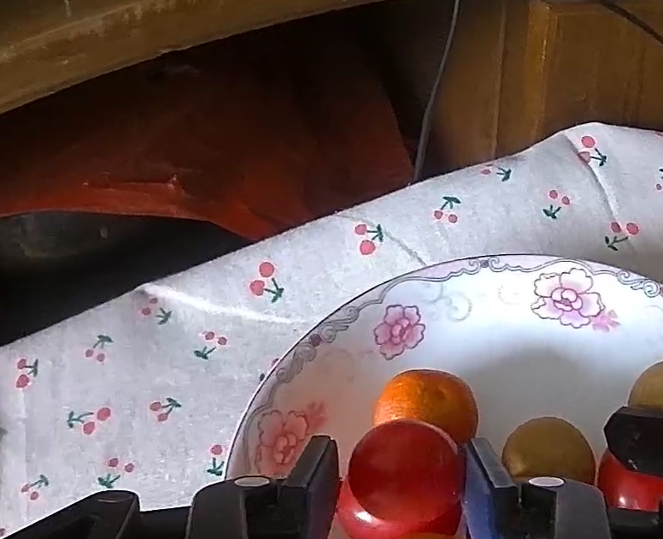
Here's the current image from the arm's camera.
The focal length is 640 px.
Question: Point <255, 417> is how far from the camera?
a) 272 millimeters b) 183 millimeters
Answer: b)

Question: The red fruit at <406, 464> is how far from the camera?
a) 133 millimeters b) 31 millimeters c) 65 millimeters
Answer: a)

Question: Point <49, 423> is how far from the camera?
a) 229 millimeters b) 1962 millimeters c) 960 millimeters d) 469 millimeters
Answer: a)

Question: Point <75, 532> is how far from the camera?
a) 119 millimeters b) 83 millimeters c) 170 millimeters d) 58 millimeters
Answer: b)

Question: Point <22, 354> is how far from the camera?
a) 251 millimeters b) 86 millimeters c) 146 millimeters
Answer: a)

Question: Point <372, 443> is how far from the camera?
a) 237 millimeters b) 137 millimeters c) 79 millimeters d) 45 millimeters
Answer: b)

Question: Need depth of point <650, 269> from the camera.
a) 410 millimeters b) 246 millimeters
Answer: b)

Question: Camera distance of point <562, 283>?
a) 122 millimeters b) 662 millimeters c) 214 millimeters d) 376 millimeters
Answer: c)

